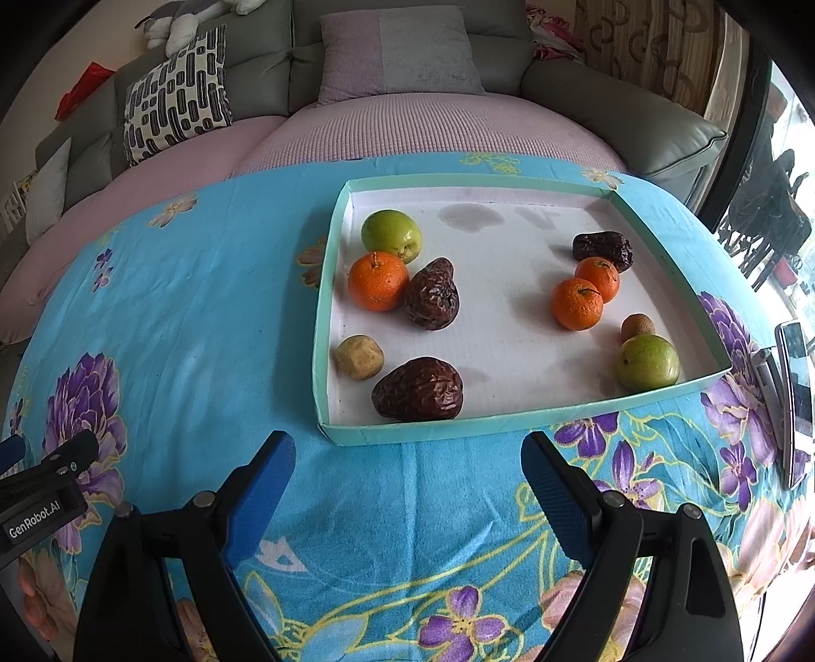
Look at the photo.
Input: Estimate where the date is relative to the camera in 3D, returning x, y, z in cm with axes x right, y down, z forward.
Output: 16.0, -8.1, 20.8
